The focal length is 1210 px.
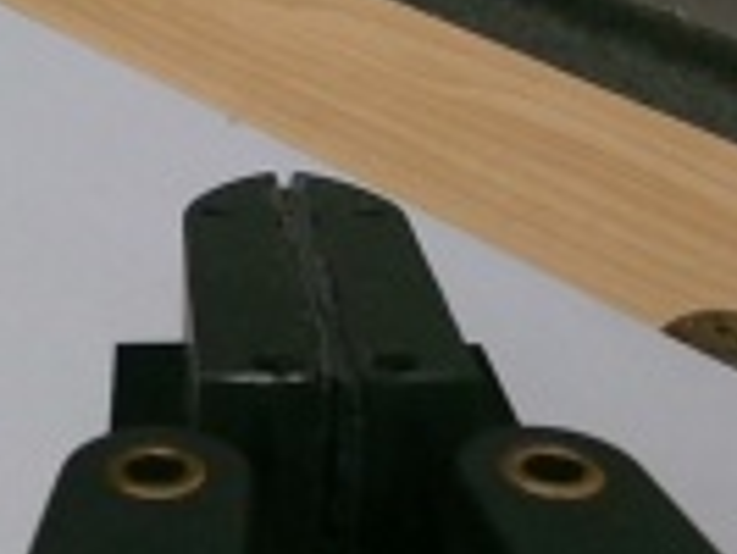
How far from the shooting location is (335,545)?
0.080 m

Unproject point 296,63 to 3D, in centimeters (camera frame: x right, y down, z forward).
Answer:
(-2.4, -6.8, 38.3)

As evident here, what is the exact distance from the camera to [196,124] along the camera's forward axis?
13.05 inches

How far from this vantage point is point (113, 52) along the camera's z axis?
37.6 cm

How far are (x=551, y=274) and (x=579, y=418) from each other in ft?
0.209

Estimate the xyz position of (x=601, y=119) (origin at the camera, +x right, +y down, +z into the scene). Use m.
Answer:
(0.070, -0.049, 0.383)

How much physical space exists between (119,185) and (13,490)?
9.3 centimetres

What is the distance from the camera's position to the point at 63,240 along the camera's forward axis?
29.9 cm

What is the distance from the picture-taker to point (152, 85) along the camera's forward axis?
339 millimetres

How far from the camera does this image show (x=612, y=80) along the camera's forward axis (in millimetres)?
1350

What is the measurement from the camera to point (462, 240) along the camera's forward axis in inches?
12.46

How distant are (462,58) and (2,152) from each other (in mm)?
155

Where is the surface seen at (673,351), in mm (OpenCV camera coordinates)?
(71, 17, 303)

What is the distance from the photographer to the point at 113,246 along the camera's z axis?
30.1cm

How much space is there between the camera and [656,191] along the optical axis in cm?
36.6
